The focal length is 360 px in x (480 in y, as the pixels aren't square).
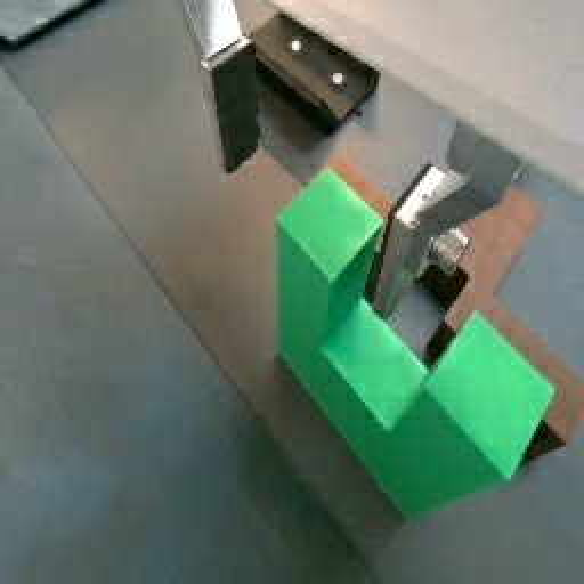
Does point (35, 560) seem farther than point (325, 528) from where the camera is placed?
No

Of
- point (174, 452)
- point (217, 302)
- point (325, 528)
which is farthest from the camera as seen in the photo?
point (217, 302)

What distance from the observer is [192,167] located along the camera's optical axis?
0.285m

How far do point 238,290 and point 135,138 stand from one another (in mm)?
146

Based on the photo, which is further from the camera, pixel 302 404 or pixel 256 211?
pixel 256 211

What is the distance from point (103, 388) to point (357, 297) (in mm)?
118

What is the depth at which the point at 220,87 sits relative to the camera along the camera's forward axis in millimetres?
129

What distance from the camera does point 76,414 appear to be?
14.2 cm

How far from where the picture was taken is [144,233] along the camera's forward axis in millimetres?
260

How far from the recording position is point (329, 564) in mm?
162

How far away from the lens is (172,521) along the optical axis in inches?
5.31

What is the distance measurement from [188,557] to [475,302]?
17.8 centimetres

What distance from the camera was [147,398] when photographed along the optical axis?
0.166 m

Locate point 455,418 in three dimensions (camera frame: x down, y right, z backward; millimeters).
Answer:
(29, 52, -109)

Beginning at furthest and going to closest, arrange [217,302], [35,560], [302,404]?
[217,302], [302,404], [35,560]

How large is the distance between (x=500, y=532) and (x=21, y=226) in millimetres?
288

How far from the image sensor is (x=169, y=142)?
0.296 meters

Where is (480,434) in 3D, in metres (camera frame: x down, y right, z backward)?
(0.033, 0.059, -0.108)

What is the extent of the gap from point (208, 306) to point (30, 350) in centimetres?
10.5

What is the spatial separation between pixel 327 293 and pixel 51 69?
1.138ft

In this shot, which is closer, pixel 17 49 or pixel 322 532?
pixel 322 532

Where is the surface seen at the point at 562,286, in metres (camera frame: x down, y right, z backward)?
(-0.003, 0.192, -0.244)

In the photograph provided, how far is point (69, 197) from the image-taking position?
239 millimetres
